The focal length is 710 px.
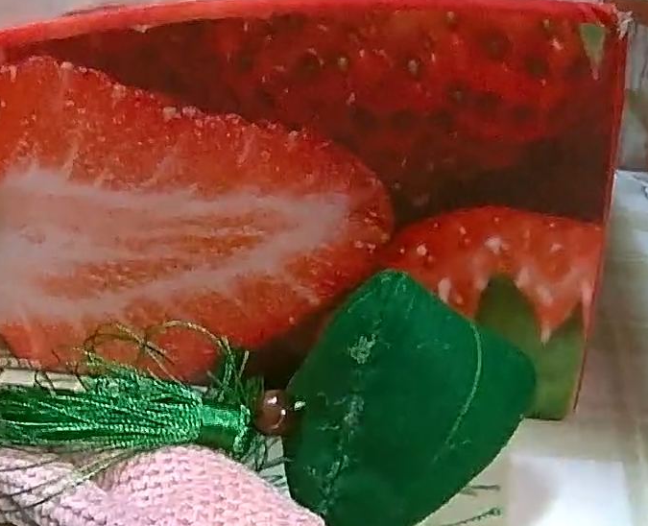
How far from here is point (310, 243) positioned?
0.690 feet

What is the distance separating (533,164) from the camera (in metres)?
0.185

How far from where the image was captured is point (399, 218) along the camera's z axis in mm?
201

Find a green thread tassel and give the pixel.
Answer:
[110, 414]

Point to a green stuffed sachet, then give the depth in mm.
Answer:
(408, 414), 159 mm

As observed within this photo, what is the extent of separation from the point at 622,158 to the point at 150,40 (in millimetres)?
439

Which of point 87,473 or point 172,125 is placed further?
point 172,125

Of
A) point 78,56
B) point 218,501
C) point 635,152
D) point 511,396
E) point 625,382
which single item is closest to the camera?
point 218,501

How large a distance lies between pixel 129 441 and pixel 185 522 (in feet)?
0.144

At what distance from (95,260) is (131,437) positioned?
0.076 meters

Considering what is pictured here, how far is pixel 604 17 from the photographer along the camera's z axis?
163 millimetres

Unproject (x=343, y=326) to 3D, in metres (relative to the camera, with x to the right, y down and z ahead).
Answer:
(0.004, 0.015, 0.165)

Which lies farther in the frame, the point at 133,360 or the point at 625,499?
the point at 133,360

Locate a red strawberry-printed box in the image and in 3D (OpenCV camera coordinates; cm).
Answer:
(206,183), at (-3.4, -2.4, 20.9)

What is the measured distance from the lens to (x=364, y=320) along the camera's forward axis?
0.528 feet

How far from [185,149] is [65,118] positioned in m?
0.040

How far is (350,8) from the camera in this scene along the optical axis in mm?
177

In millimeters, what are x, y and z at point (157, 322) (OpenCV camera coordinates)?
(-55, 19, 236)

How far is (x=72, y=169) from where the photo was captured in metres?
0.216

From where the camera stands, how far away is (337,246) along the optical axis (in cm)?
20.9
